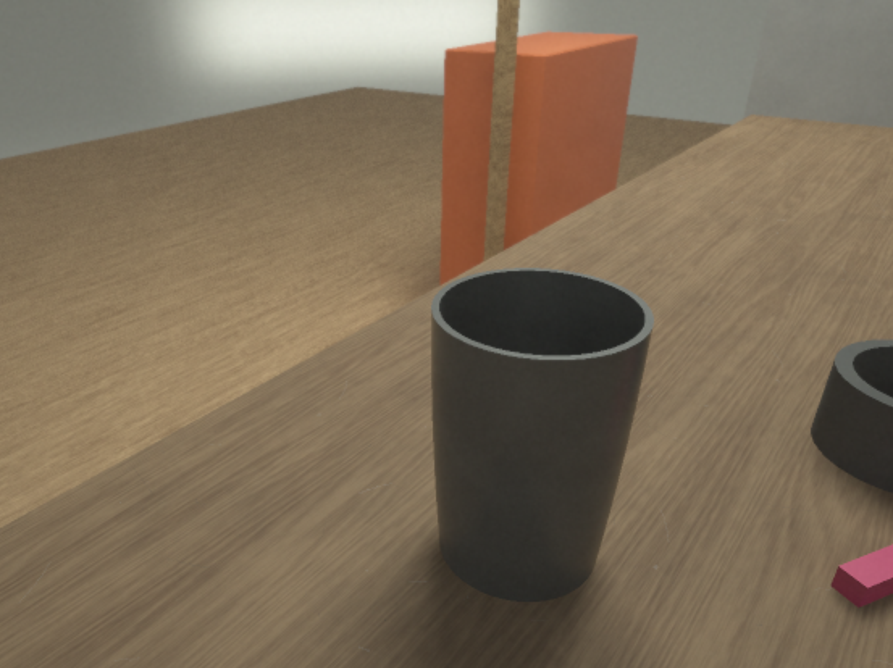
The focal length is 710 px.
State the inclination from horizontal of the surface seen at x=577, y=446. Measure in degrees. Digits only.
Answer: 88
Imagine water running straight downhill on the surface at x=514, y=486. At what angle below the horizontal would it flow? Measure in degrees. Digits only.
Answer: 87
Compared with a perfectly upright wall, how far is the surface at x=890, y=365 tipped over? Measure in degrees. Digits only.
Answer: 0
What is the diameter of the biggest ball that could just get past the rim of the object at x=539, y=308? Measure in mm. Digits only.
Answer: 81
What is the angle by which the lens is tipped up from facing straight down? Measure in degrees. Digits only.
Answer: 63
